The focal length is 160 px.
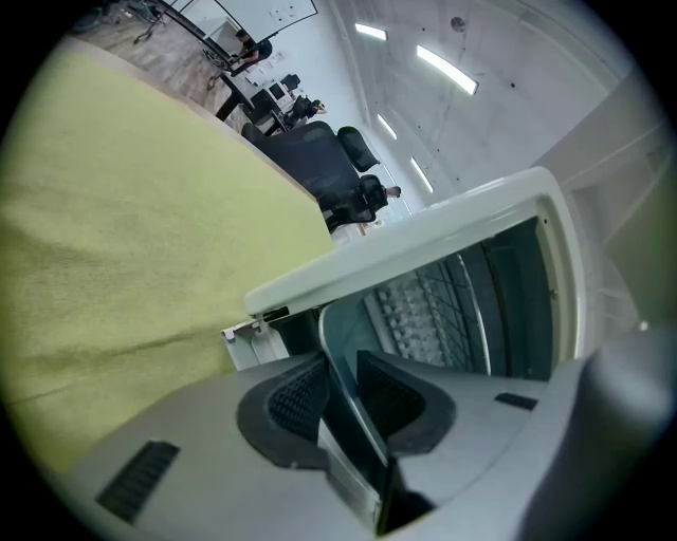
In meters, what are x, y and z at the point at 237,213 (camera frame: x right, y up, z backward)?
(-0.124, 0.072, -0.167)

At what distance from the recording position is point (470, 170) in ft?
8.488

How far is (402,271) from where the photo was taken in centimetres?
8.4

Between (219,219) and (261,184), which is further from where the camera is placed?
(261,184)

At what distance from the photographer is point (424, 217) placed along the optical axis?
7.3 centimetres

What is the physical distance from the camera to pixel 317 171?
76.0 cm

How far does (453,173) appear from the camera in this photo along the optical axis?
3164 millimetres

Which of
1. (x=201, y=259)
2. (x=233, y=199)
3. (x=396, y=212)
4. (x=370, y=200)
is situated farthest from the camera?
(x=396, y=212)

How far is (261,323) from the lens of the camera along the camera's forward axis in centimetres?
11.3

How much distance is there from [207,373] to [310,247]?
0.921 ft

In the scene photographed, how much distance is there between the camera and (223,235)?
0.458ft

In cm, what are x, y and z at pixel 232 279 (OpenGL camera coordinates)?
(-10.2, -0.6, -13.4)

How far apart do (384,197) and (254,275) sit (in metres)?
1.356

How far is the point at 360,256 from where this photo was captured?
3.29 inches

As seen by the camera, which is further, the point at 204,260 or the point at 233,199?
the point at 233,199

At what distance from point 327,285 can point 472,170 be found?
4.383 meters

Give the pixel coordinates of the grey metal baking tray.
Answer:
[342, 336]
